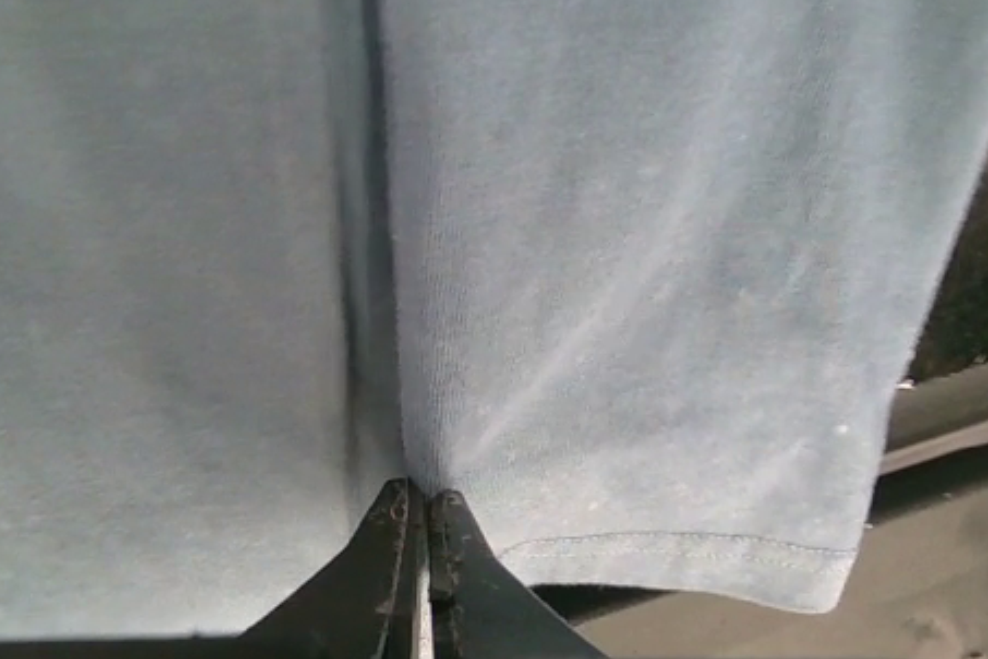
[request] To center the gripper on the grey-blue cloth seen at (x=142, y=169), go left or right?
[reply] Left.
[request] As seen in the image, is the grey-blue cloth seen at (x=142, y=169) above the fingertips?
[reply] Yes.
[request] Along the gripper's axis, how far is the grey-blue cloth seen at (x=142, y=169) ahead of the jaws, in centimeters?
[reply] 2 cm.
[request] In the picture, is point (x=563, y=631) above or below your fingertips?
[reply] Below.
